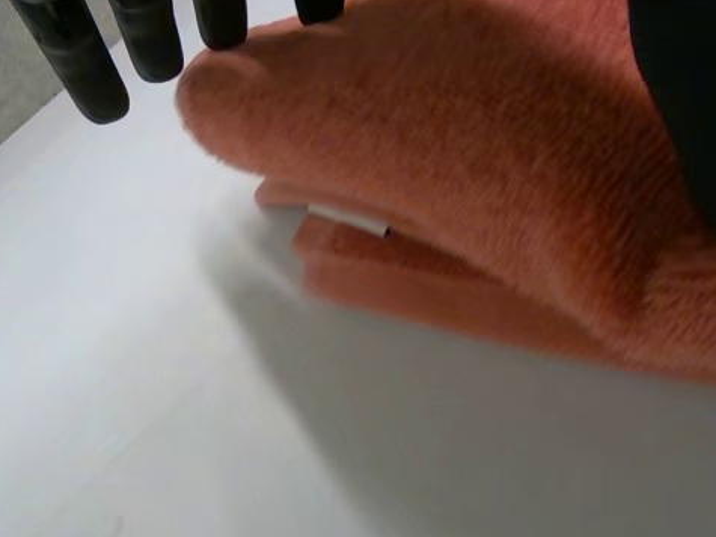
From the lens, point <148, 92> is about 43.1 cm away.
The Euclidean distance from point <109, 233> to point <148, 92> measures 16.9 cm.
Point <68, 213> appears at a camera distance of 35.7 cm.
